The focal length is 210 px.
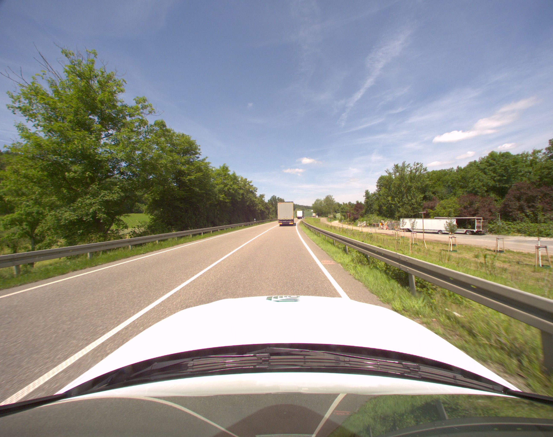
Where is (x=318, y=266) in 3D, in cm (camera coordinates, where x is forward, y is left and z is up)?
(616, -114, -146)

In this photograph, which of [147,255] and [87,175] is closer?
[147,255]

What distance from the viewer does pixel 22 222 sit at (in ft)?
113

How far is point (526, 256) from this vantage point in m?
22.4

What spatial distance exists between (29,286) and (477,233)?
59473 millimetres

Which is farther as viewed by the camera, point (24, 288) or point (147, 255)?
point (147, 255)

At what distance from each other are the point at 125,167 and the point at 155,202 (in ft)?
22.7

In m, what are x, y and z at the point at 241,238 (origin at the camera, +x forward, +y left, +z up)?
(15.17, 2.85, -1.56)

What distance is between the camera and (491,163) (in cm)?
4764

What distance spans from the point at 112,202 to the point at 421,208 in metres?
69.5

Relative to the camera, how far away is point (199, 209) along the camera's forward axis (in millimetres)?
24633

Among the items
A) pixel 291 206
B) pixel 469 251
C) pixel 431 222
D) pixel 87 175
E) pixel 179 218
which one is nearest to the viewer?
pixel 87 175

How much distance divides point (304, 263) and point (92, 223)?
15.2m

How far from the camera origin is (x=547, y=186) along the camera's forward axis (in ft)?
121

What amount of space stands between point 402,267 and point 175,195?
2144 centimetres

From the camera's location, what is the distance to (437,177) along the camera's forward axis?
66116 mm

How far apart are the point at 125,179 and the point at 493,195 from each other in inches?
2541

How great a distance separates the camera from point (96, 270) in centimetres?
646

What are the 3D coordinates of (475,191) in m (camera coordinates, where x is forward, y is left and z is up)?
(46.92, -44.22, 5.66)

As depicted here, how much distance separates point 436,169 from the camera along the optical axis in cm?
7526

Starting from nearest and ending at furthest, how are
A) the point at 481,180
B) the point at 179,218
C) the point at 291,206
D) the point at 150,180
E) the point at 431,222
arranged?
the point at 150,180 < the point at 179,218 < the point at 291,206 < the point at 431,222 < the point at 481,180

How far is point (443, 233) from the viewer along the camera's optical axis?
142 feet

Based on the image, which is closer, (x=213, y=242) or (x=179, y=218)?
(x=213, y=242)
